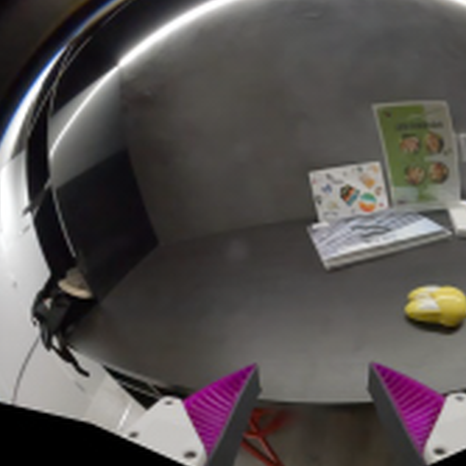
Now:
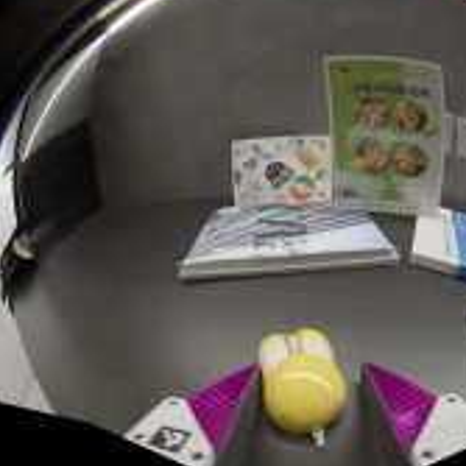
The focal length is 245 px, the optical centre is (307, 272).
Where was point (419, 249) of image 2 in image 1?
[460, 227]
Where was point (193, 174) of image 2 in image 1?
[269, 202]
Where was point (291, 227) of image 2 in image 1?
[378, 228]
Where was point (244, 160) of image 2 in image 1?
[321, 186]
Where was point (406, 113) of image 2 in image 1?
[430, 140]
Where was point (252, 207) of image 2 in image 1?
[337, 221]
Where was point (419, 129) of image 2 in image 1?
[440, 150]
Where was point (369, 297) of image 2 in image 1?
[446, 255]
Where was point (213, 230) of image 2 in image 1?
[323, 238]
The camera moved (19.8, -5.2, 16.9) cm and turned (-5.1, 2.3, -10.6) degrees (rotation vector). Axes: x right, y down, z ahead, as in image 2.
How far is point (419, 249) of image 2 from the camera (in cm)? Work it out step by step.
In image 1: (460, 227)
Lens distortion: too large to triangulate
Depth: about 31.9 cm
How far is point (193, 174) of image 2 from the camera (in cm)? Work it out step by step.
In image 1: (269, 202)
Lens distortion: too large to triangulate
Depth: about 56.4 cm
